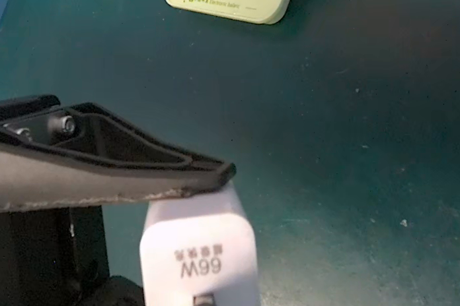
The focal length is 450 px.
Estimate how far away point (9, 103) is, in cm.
17.0
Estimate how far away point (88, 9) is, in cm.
53.8
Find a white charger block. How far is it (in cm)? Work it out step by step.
Position in the image: (200, 237)
Opposite edges: (144, 294), (257, 284)
Span in pixels = √((257 - 144)² + (294 - 284)²) = 113 px
Real span ≈ 2.8 cm
Distance from the camera = focal length × real span / span in pixels = 450 × 2.8 / 113 = 11.2 cm
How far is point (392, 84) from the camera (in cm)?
28.7
